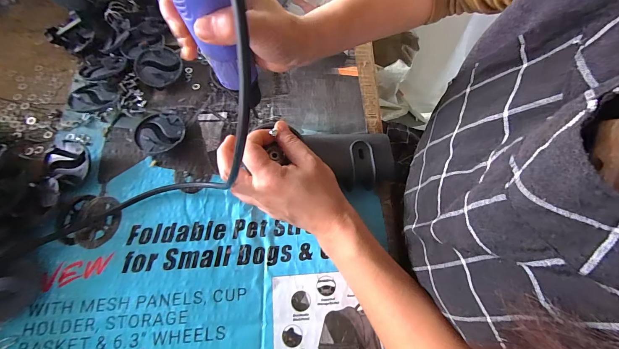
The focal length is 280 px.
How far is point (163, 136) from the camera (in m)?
0.32
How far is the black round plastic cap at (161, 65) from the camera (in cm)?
36.6
